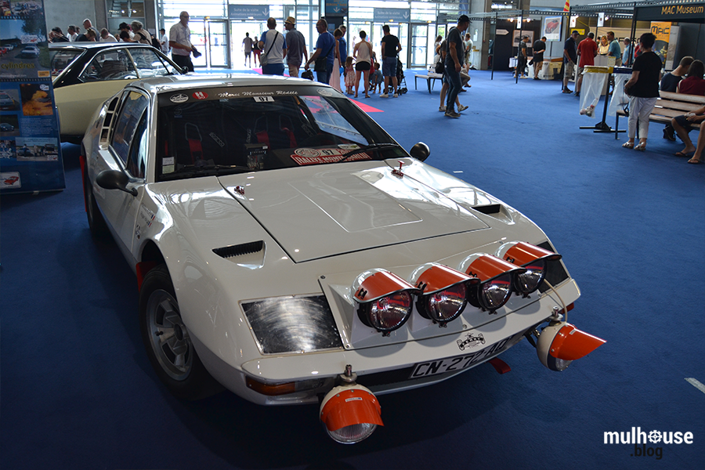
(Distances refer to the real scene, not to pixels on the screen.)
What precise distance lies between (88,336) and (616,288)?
316 cm

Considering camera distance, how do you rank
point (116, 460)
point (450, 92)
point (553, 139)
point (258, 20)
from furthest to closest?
point (258, 20) > point (450, 92) > point (553, 139) > point (116, 460)

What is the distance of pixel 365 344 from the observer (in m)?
1.77

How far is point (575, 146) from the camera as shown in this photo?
321 inches

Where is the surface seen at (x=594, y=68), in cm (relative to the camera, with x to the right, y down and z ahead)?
(444, -306, 991)

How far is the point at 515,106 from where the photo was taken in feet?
40.9

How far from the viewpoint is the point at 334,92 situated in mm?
3412

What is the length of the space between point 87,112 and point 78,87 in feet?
1.02

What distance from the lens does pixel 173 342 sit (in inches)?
91.6

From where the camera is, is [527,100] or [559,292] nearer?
[559,292]

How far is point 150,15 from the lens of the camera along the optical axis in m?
22.3

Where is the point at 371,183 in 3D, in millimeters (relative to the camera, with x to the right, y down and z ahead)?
(96, -256, 2693)

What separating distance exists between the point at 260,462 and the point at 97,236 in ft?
8.89

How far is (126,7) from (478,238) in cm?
2404

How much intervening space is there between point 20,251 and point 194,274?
274 centimetres

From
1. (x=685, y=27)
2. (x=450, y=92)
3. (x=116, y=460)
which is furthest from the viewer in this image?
(x=685, y=27)

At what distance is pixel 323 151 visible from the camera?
3.03 m

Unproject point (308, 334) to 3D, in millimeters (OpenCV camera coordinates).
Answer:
(-144, 326, 1759)

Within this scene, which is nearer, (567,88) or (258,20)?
(567,88)

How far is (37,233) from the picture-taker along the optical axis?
4.32 metres

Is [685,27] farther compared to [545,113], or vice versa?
[685,27]

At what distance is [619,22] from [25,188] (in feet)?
84.3

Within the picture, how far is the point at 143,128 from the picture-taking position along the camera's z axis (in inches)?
114
